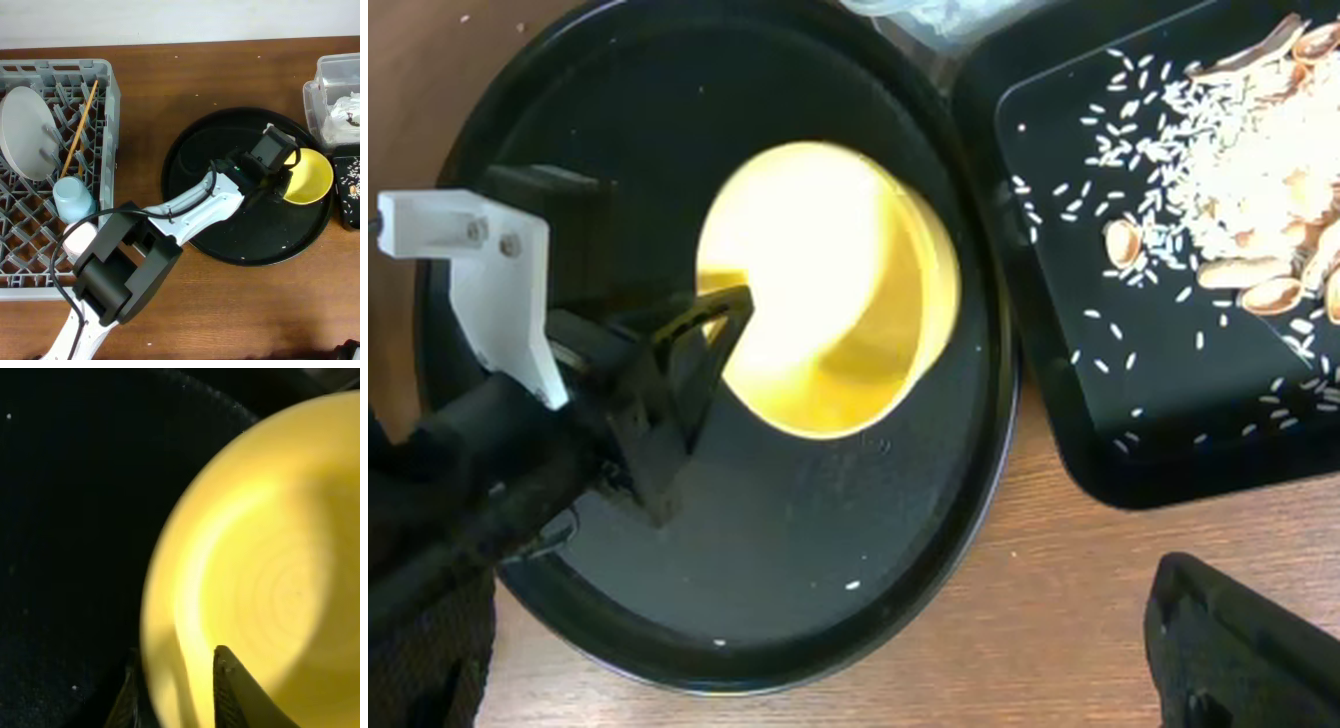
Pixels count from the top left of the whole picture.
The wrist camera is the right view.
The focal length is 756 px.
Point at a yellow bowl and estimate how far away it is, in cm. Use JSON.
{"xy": [834, 279], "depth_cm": 33.4}
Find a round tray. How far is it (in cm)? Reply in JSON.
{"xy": [846, 571], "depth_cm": 36.2}
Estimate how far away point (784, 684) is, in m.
0.361
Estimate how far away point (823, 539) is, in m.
0.367
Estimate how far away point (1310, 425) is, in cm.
28.1
